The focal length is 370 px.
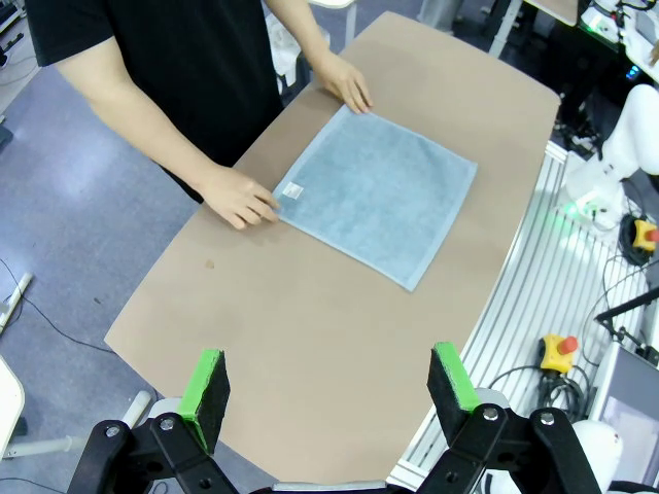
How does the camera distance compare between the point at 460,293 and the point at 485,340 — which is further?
the point at 485,340

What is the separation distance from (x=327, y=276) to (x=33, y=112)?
285.2 cm

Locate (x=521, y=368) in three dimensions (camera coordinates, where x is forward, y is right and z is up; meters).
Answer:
(0.771, 0.456, -0.270)

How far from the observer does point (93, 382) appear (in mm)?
1450

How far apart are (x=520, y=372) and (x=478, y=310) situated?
24.9 centimetres

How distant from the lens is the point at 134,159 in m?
1.859

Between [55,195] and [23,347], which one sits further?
[55,195]

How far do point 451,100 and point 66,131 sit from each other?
7.780 feet

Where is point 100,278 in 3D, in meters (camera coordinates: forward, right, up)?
(1.623, -1.134, -0.120)

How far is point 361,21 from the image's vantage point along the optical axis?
2252 millimetres

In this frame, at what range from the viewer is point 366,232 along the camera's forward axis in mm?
736

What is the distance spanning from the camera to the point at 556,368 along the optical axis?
0.718m

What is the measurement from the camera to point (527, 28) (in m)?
2.101

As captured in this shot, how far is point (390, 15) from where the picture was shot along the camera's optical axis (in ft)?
3.256

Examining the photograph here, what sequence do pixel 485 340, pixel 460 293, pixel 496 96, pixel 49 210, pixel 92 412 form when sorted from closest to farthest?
pixel 460 293 → pixel 485 340 → pixel 496 96 → pixel 92 412 → pixel 49 210

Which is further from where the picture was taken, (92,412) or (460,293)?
(92,412)

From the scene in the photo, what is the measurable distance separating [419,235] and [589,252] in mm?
574

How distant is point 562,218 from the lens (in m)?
0.908

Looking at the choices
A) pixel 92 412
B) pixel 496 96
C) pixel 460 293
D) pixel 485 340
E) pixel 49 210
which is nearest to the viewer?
pixel 460 293

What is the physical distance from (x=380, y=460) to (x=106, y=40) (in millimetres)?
830

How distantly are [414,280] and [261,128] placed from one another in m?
0.526

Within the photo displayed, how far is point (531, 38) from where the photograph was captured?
7.469 feet

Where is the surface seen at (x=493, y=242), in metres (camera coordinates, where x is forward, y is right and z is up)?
(0.732, 0.348, 0.025)
